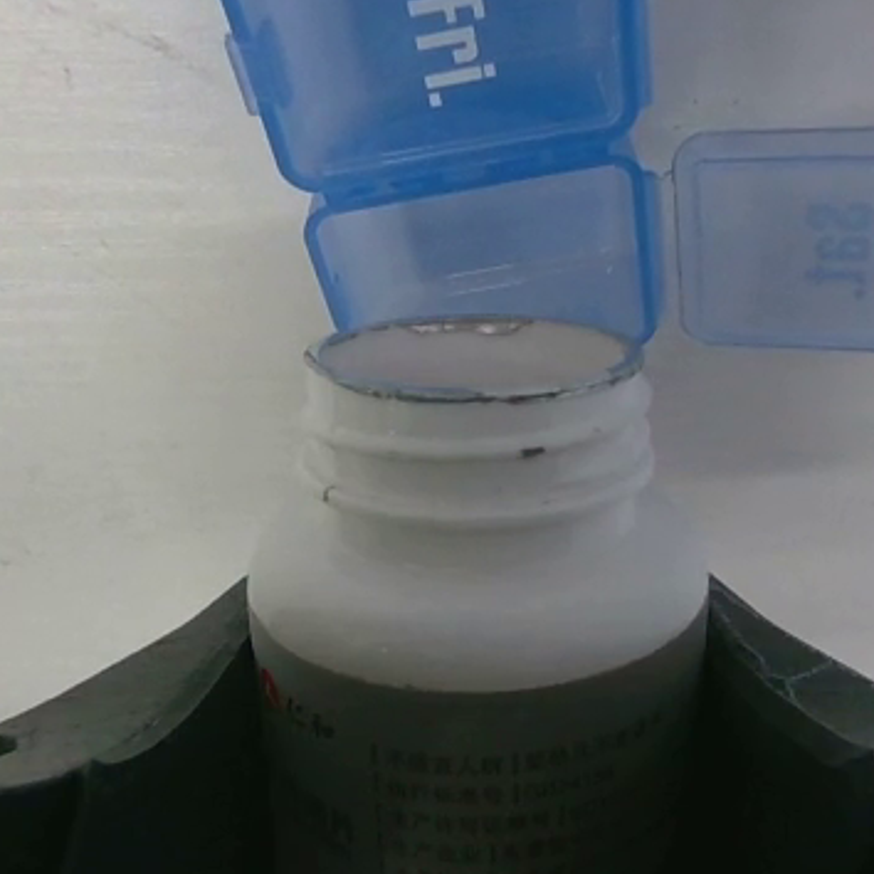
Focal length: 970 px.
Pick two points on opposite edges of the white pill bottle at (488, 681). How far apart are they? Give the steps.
Real size ~ 4.4 cm
Edges: (262, 681), (697, 681)
Size in pixels = 697 - 262 = 435 px
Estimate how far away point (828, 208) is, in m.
0.102
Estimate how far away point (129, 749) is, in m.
0.074
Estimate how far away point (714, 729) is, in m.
0.102
